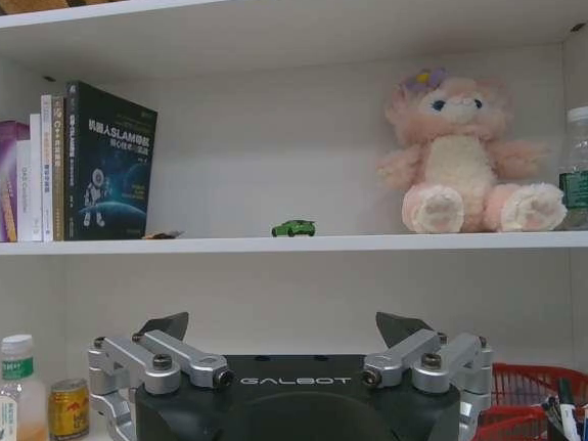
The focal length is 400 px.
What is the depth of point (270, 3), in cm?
55.2
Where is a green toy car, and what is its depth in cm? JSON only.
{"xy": [292, 228], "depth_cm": 56.9}
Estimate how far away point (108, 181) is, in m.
0.709
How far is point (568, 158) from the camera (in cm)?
58.7
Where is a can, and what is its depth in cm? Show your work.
Pixel: (69, 409)
Opposite edges: (69, 380), (69, 440)
Size in the image = 440 - 380 = 60 px
Actual size ~ 9.7 cm
Depth = focal length * actual size / size in the image = 400 * 9.7 / 60 = 64.7 cm
